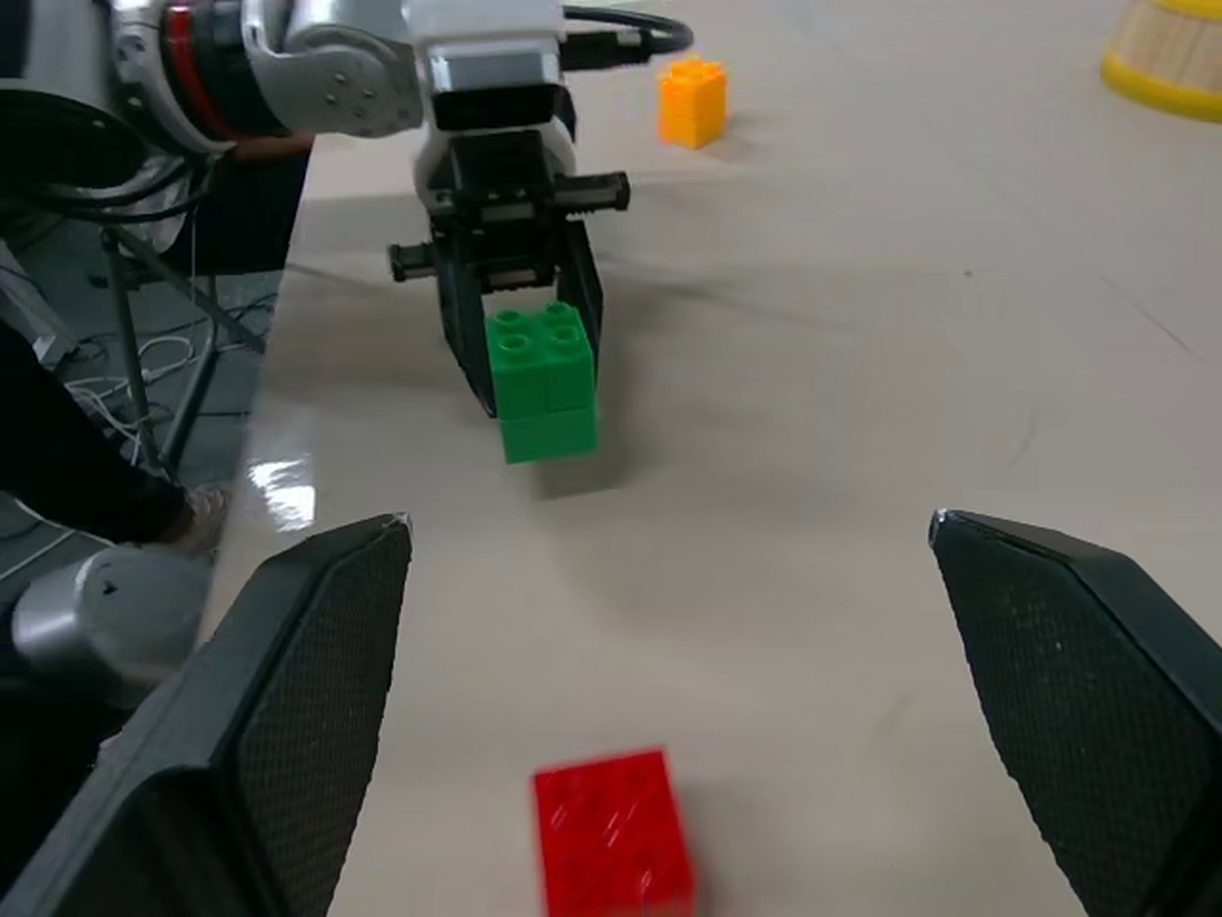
For a 8 cm opening, is the orange-yellow cube narrow enough? Yes
So how far away from us is the orange-yellow cube in this picture? (in centimeters) Digits only. 45.0
